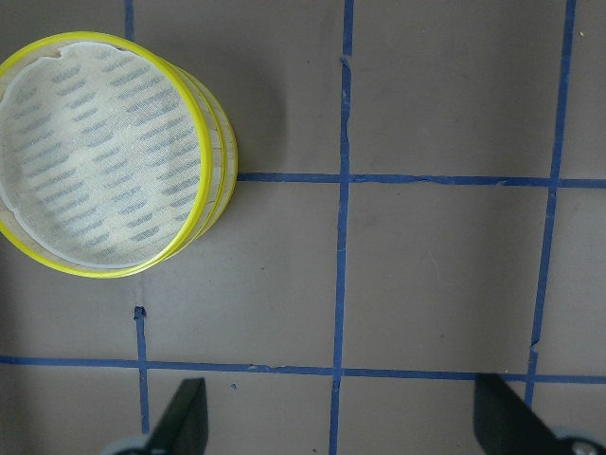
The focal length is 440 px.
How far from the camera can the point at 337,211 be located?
0.512 metres

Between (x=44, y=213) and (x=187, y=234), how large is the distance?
156 millimetres

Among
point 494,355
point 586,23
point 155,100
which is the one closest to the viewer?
point 155,100

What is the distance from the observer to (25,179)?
0.429 m

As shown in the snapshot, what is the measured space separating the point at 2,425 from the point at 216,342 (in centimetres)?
31.8

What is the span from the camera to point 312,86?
0.490m

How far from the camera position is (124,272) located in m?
0.408

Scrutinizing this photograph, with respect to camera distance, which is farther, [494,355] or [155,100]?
[494,355]

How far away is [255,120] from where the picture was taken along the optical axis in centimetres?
49.8

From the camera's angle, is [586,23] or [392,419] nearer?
[586,23]

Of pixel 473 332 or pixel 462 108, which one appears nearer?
pixel 462 108

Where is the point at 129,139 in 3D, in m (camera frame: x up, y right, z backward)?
(0.084, -0.168, -0.421)

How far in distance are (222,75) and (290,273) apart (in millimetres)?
239

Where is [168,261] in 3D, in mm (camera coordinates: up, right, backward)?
(-40, -165, -531)

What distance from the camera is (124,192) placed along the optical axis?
0.431 m

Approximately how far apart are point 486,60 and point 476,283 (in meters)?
0.251

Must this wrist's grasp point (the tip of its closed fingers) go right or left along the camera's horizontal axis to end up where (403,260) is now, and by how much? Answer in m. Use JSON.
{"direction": "right", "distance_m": 0.104}

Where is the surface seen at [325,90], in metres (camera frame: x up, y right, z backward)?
(0.152, 0.023, -0.490)

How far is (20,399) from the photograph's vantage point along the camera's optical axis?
0.572 metres

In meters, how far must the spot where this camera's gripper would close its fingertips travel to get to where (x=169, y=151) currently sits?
0.324

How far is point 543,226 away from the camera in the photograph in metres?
0.504

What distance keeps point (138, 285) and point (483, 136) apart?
440 mm

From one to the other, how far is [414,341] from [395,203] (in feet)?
0.560

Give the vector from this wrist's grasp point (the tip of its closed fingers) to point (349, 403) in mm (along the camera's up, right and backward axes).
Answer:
(-162, 44, -391)

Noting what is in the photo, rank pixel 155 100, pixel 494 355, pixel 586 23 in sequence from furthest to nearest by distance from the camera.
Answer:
pixel 494 355 → pixel 586 23 → pixel 155 100

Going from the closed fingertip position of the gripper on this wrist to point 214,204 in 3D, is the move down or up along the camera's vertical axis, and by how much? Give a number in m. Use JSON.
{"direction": "up", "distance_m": 0.081}

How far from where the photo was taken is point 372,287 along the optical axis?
0.525 meters
